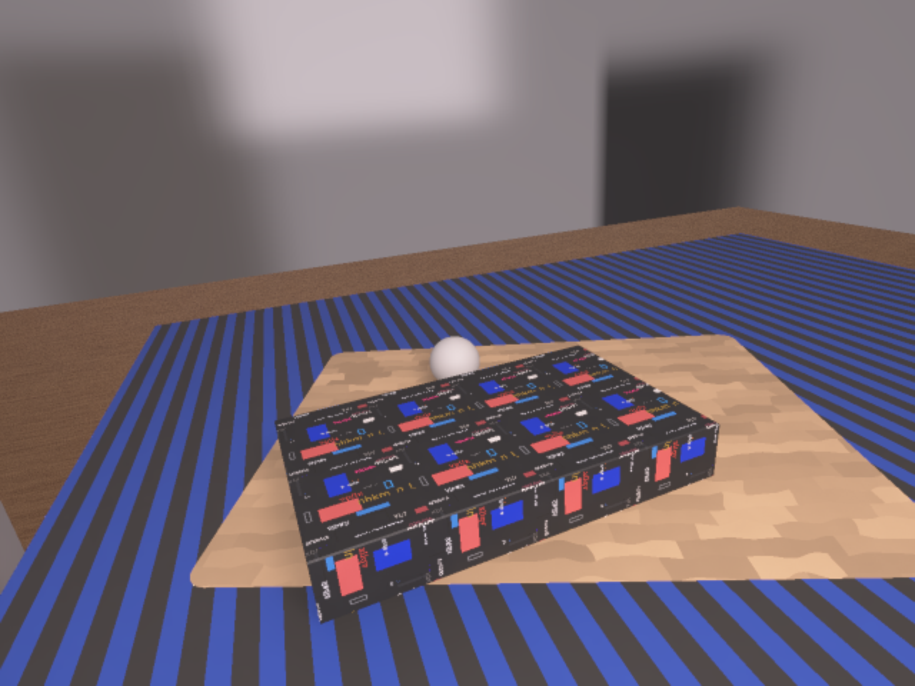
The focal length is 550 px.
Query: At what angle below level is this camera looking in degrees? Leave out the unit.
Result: 22
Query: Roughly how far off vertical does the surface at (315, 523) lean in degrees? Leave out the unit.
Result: 90
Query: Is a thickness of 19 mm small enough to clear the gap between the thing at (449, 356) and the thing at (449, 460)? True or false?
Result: true
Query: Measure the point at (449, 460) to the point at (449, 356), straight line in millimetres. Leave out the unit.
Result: 153
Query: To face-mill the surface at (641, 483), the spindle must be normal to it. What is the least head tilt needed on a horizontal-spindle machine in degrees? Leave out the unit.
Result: 0
